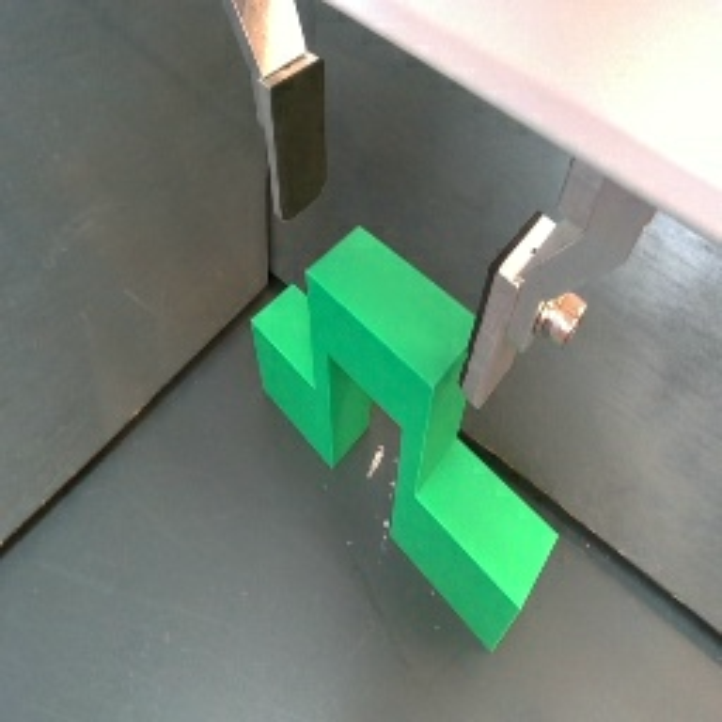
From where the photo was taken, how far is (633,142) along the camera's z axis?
6.2 cm

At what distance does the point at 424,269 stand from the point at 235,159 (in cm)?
13.6

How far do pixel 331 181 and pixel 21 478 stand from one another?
0.208m

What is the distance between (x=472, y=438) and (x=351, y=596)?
0.092m

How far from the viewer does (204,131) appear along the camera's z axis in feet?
0.901

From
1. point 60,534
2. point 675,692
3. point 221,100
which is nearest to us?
point 675,692

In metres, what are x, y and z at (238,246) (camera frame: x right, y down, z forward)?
(-0.074, -0.057, 0.286)

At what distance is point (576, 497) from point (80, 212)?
27.9 centimetres

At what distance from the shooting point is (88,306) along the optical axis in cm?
23.4

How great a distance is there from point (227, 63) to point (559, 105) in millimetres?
272

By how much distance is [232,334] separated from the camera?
28.8 cm

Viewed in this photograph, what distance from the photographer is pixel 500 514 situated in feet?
0.588

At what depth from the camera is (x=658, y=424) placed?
0.662 feet

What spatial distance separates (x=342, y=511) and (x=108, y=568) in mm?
116

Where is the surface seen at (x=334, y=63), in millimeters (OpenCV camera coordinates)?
(-12, -143, 279)

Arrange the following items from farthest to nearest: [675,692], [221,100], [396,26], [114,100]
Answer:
[221,100] → [114,100] → [675,692] → [396,26]

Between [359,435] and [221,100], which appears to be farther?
[221,100]

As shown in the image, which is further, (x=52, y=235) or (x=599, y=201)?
(x=52, y=235)

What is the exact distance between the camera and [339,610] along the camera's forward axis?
0.671ft

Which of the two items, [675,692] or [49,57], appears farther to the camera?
[49,57]

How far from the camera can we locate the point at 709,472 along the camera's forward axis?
193 mm

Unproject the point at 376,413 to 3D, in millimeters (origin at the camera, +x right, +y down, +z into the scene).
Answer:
(14, 21, 259)

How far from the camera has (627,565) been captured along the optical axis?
21.5 cm
